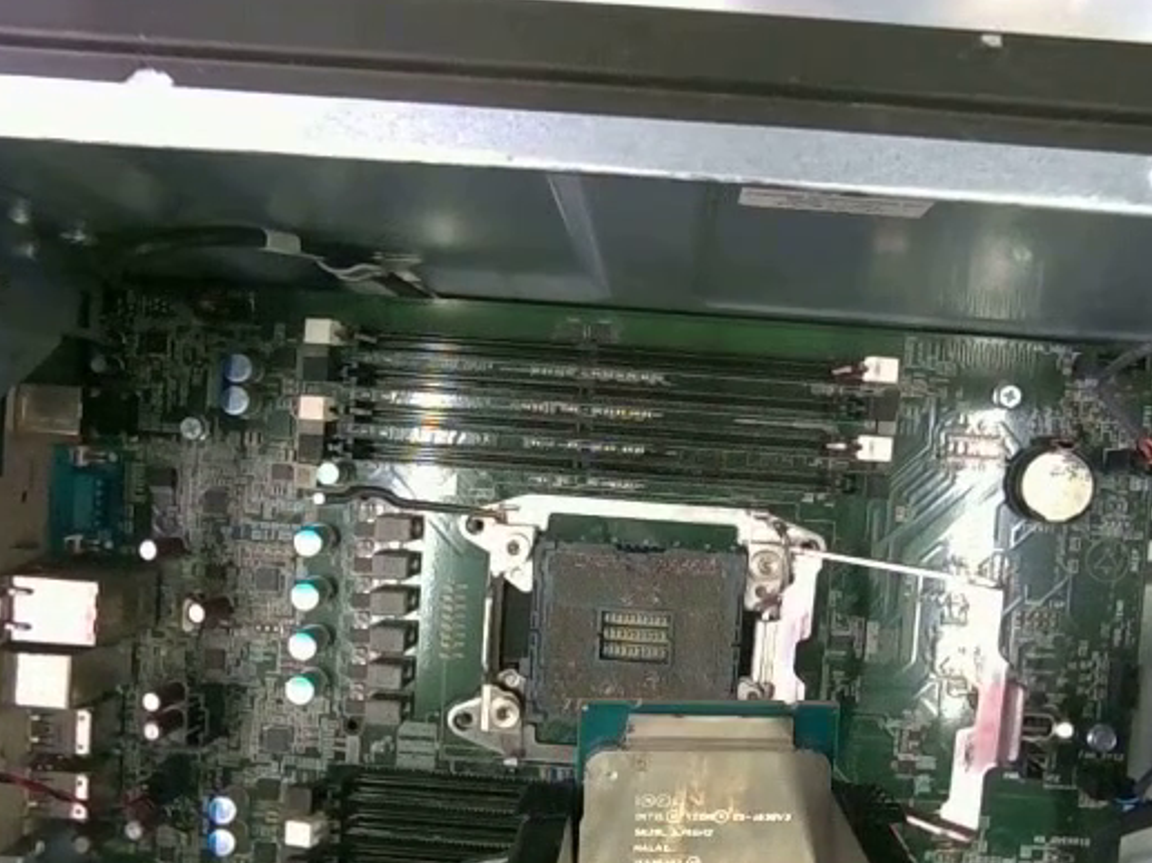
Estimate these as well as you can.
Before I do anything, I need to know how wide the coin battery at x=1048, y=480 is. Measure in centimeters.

2.4 centimeters

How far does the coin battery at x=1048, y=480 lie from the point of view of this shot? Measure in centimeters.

24.4 centimeters

